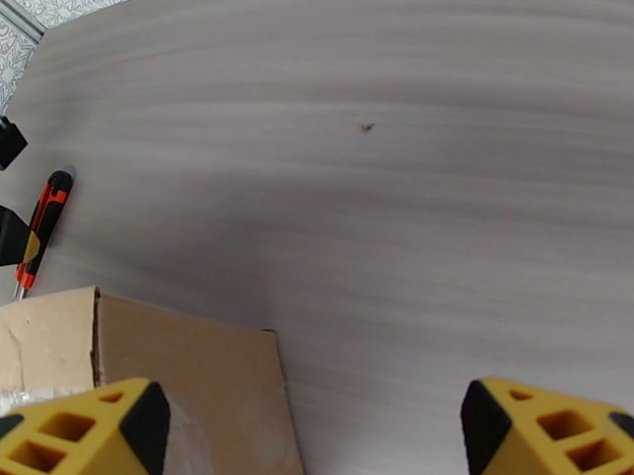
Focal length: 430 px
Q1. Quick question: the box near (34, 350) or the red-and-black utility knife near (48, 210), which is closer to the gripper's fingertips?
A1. The box

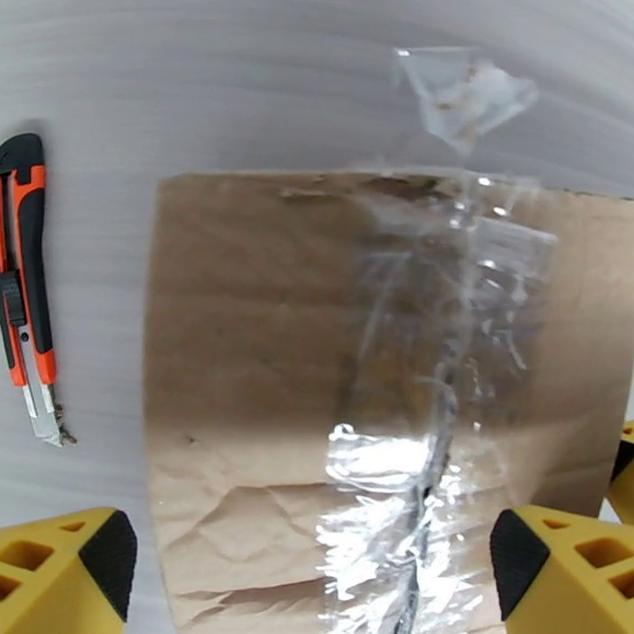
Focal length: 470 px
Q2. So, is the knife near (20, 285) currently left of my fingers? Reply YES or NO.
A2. YES

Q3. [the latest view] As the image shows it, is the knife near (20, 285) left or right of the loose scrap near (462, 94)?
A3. Left

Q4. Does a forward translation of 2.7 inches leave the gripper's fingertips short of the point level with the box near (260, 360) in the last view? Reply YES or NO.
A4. NO

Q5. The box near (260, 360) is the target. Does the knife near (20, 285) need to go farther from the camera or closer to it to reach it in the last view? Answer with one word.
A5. Closer

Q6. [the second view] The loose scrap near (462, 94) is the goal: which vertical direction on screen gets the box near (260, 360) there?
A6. Up

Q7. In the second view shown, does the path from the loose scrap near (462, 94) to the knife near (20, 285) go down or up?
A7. Down

